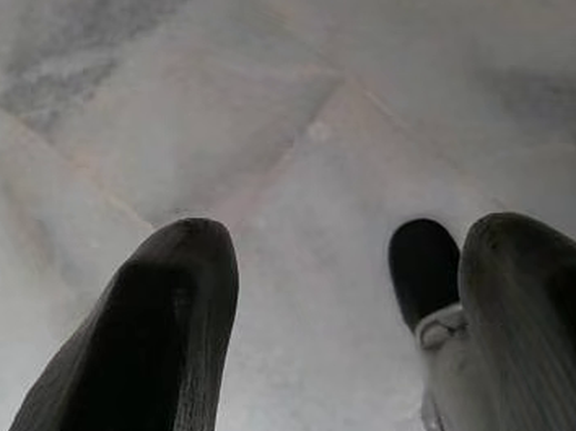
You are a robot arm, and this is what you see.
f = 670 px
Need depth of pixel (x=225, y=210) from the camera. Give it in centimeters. Roughly 68.8 centimeters
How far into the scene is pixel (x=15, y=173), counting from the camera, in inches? Roughly 28.5 inches
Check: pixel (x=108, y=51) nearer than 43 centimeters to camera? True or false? False
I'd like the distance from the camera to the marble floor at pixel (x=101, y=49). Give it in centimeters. Roughly 71.3 centimeters
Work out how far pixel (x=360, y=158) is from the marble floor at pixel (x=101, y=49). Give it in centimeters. Roughly 30.3 centimeters
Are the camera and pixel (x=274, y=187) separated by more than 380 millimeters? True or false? True
